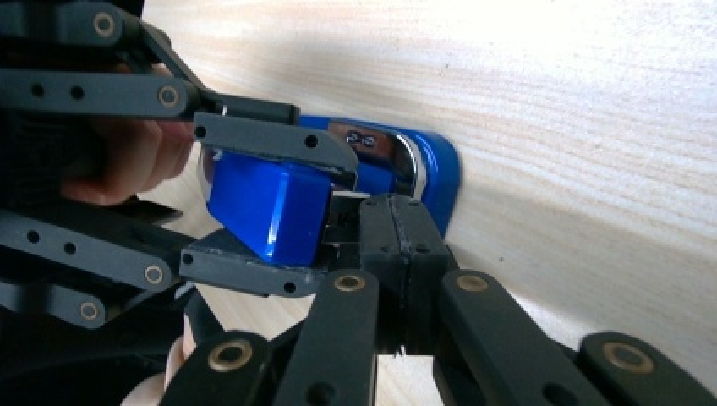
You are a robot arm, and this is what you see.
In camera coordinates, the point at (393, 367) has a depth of 12.9 cm.
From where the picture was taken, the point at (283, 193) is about 8.5 cm away.
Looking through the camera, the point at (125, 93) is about 8.3 cm away.
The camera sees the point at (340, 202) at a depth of 11.1 cm.
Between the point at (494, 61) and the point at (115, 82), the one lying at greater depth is the point at (494, 61).
